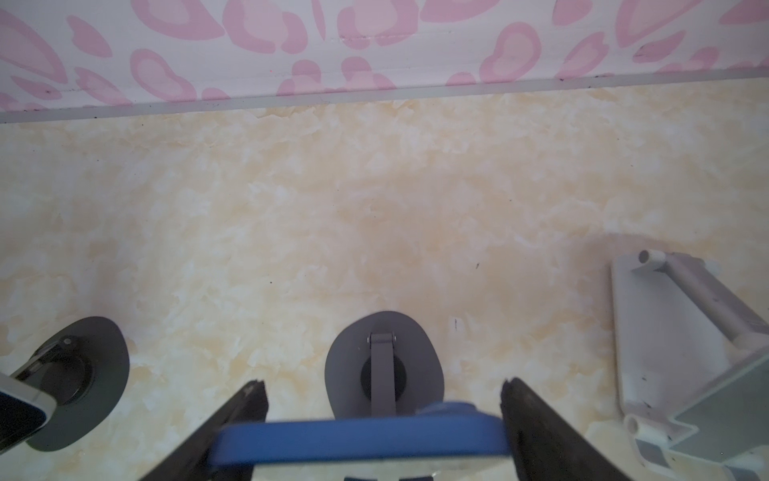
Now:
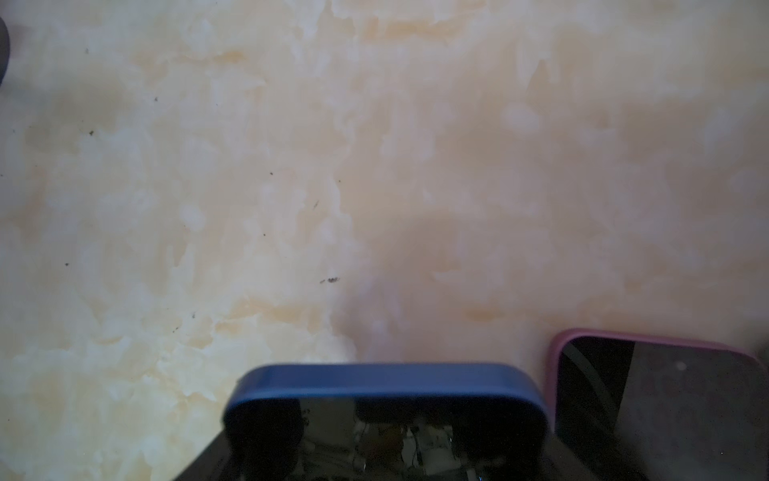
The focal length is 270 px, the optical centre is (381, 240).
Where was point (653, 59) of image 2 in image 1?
out of view
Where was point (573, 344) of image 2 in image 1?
moved
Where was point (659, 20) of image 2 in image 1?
out of view
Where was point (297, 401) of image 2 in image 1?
on the gripper
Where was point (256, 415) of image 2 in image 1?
on the gripper
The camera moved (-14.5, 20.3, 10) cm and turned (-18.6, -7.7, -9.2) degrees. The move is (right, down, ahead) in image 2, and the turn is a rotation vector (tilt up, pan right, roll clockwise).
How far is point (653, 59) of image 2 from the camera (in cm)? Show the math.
In image 1: out of view, so can't triangulate
Estimated depth ≈ 11.7 cm
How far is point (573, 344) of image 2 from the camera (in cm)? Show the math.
In image 1: it moved, so can't triangulate
Estimated depth ≈ 10.7 cm
